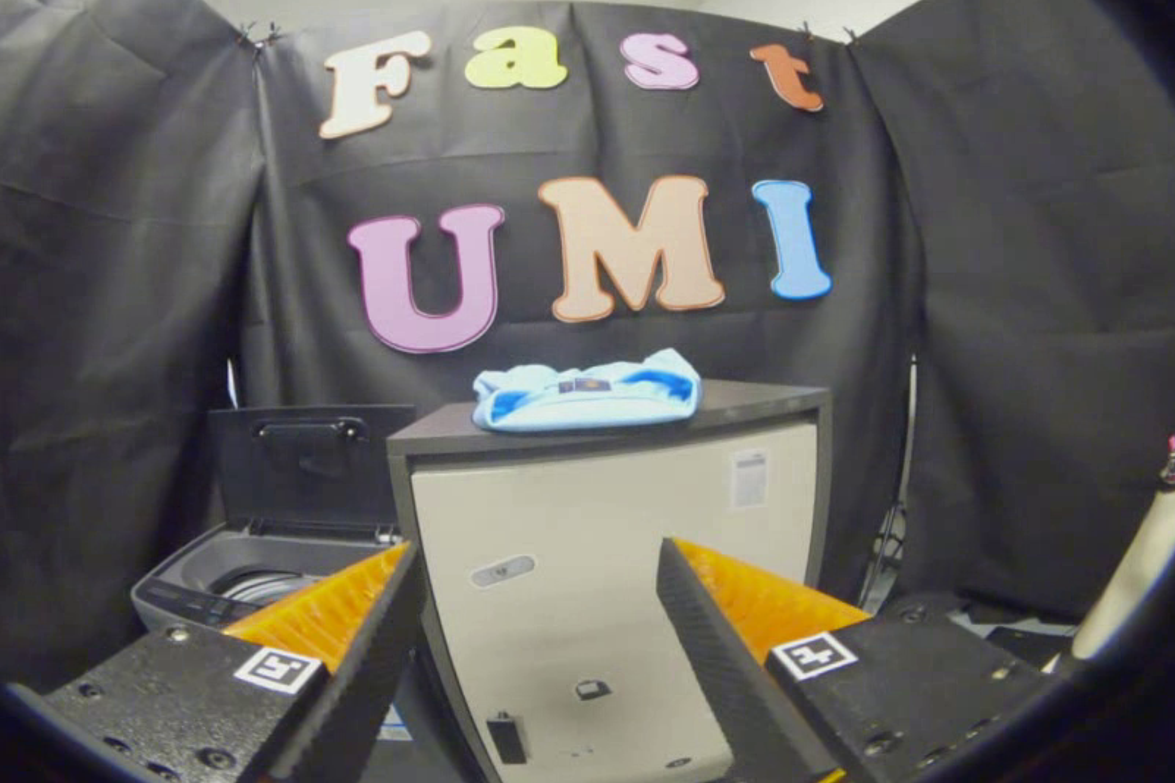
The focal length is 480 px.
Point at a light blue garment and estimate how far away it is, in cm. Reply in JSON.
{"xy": [615, 395], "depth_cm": 36.0}
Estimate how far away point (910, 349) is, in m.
0.910
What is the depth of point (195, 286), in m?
0.679
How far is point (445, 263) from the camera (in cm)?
86.9
